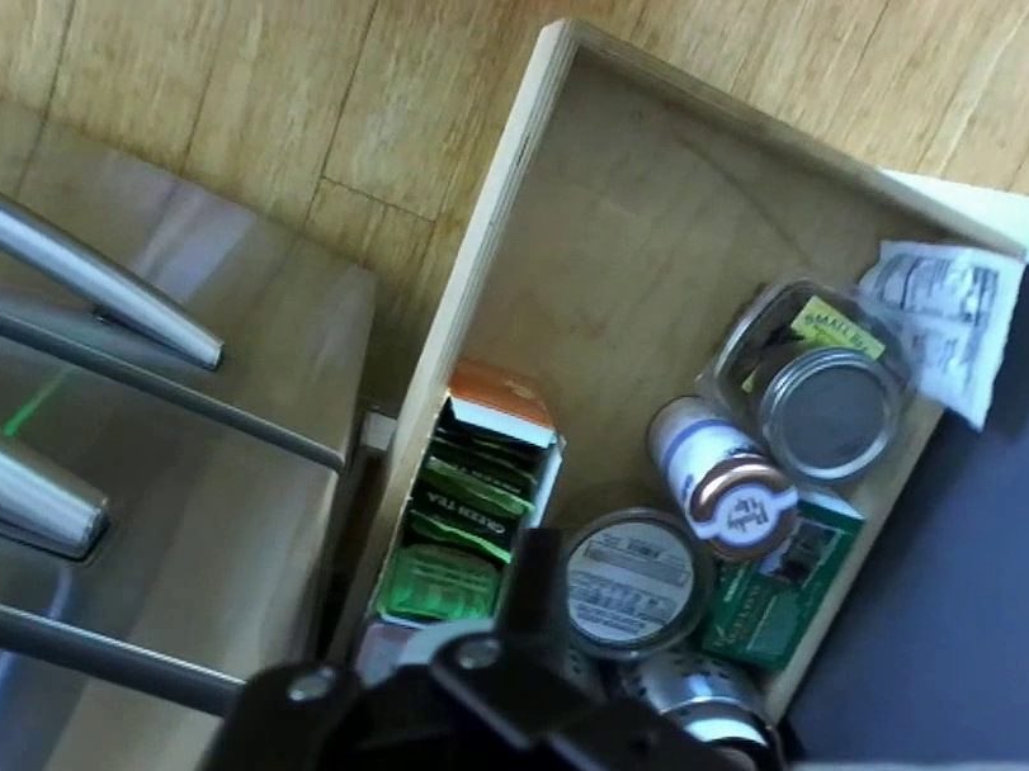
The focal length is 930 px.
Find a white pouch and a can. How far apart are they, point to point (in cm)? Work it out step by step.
White pouch: at (954, 318), depth ≈ 61.1 cm
Can: at (721, 482), depth ≈ 56.6 cm
Difference in the image plane ≈ 19.0 cm
Depth difference = 61.1 - 56.6 = 4.5 cm
Total distance = √(difference in the image plane² + depth difference²) = √(19.0² + 4.5²) = 19.5 cm
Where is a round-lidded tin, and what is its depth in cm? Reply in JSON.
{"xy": [635, 581], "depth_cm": 65.9}
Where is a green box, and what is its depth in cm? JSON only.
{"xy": [777, 596], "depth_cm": 66.7}
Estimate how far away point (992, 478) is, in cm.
59.3
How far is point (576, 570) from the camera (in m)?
0.65
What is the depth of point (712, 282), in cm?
65.3
